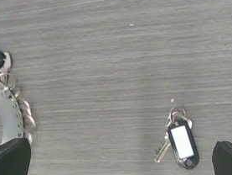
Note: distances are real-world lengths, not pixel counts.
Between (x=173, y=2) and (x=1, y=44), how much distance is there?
0.674 feet

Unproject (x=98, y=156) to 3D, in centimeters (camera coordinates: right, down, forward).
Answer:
(-1.8, 7.1, 33.5)

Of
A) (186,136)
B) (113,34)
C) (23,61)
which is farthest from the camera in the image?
(23,61)

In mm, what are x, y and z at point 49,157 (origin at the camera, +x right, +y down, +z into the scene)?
(-71, 76, 352)

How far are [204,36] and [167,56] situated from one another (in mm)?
41

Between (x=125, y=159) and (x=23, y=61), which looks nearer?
(x=125, y=159)

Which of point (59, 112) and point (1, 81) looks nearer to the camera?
point (59, 112)

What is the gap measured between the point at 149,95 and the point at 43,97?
0.390 ft

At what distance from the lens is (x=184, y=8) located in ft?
1.091

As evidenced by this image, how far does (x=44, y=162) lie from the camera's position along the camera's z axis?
0.352 metres

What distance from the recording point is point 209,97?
311 millimetres

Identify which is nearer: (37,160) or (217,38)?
(217,38)

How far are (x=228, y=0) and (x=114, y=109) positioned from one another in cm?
15.5

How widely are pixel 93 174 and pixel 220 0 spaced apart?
215 mm

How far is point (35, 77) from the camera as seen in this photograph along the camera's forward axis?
37.3cm

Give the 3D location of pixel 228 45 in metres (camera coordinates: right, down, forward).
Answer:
(0.108, -0.039, 0.313)

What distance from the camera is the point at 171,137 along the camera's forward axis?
0.313m

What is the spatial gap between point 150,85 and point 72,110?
88mm

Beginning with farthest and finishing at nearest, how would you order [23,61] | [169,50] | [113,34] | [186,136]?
[23,61], [113,34], [169,50], [186,136]

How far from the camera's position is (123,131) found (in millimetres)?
331

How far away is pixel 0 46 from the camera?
15.50 inches

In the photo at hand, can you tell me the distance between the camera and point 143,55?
338 millimetres

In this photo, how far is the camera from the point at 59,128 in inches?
13.92
